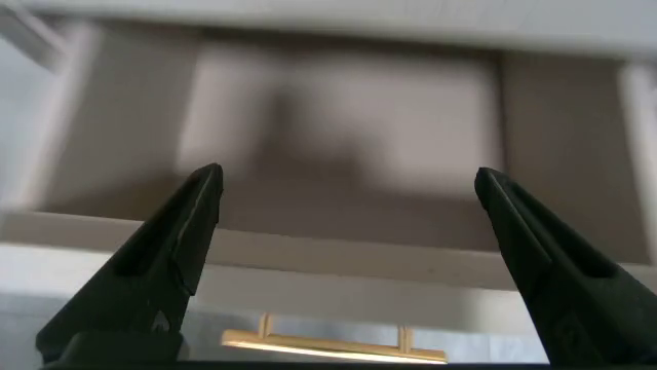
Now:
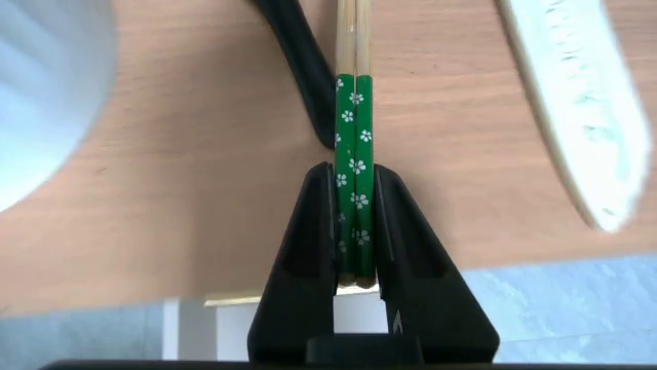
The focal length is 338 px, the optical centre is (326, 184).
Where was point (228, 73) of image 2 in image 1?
out of view
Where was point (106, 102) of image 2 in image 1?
out of view
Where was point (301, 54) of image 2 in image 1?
out of view
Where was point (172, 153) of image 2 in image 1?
out of view
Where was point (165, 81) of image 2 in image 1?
out of view
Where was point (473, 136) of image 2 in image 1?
out of view
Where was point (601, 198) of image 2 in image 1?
out of view
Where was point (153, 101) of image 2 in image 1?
out of view
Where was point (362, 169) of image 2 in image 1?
moved
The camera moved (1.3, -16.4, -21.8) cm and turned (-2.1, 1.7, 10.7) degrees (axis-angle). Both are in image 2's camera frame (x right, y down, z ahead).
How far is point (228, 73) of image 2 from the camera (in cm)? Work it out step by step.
In image 1: out of view, so can't triangulate
Depth by eye ≈ 17.3 cm
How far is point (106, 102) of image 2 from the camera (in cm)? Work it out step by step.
In image 1: out of view, so can't triangulate
Depth by eye ≈ 16.5 cm
